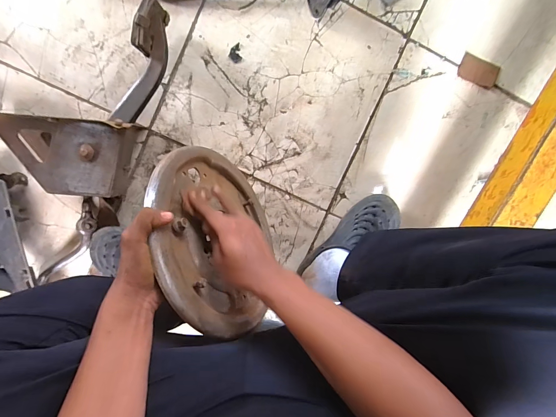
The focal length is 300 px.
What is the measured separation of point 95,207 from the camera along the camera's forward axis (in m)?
0.60

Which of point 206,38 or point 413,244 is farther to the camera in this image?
point 206,38

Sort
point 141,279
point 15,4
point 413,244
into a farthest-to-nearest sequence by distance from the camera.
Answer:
1. point 15,4
2. point 413,244
3. point 141,279

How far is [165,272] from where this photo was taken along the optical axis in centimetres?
35.3

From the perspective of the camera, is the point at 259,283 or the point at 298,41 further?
the point at 298,41

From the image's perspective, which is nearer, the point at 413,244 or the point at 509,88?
the point at 413,244

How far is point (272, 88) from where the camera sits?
0.60 m

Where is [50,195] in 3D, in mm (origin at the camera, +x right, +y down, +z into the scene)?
(-450, -25, 589)

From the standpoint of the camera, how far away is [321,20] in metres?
0.59

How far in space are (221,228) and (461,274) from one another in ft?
0.95

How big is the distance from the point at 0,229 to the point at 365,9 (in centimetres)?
80.2

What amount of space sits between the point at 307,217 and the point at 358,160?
16.4cm

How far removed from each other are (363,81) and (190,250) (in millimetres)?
478

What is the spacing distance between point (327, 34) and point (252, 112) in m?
0.21

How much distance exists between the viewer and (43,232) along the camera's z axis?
1.978ft

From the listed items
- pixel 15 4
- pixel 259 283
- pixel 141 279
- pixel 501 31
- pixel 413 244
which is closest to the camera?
pixel 141 279

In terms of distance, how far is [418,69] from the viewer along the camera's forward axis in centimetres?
61.6

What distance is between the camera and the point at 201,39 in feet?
1.90

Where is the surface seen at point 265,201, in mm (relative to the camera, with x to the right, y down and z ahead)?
(-26, -15, 632)

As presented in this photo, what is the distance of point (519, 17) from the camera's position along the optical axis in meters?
0.61

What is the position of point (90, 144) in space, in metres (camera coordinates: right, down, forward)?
(-0.330, -0.113, 0.525)

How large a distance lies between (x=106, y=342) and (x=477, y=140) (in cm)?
75.2

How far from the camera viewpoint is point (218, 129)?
23.98 inches
